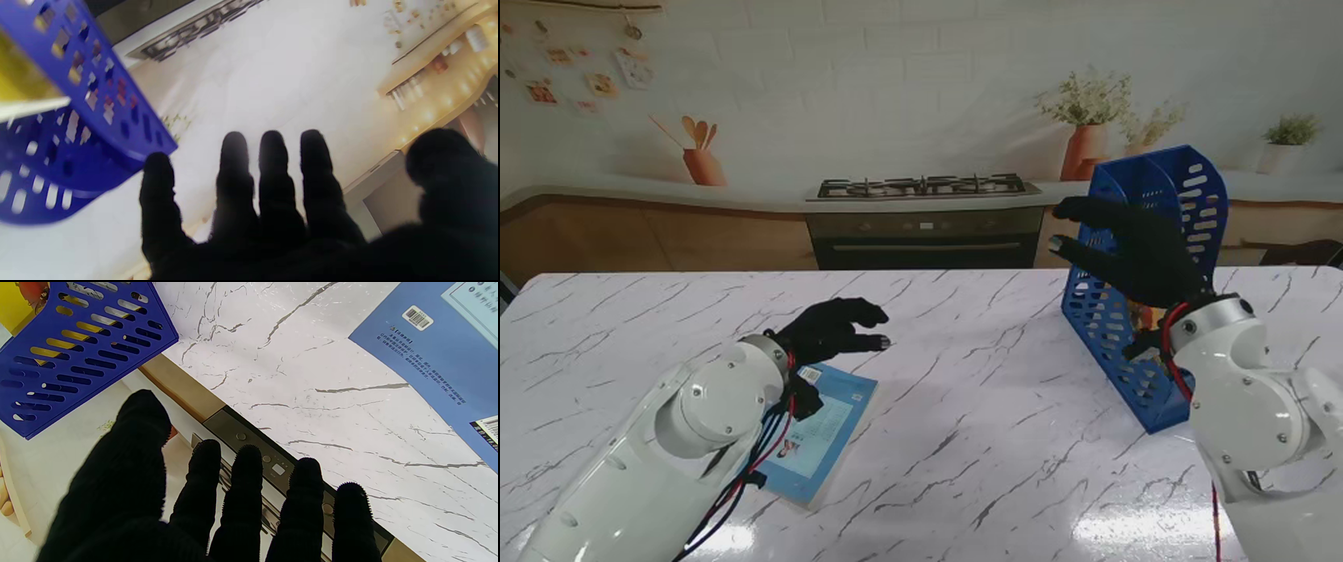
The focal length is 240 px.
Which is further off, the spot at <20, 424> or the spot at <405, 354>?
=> the spot at <20, 424>
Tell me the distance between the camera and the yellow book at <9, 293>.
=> about 30.2 centimeters
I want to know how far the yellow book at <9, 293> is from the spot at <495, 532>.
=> about 60.1 centimeters
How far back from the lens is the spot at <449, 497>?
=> about 22.1 centimeters
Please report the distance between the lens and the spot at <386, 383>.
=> about 19.7 centimeters
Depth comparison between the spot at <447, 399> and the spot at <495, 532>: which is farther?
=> the spot at <495, 532>
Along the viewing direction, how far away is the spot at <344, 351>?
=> about 20.8 centimeters
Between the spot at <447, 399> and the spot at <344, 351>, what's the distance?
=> about 8.2 centimeters
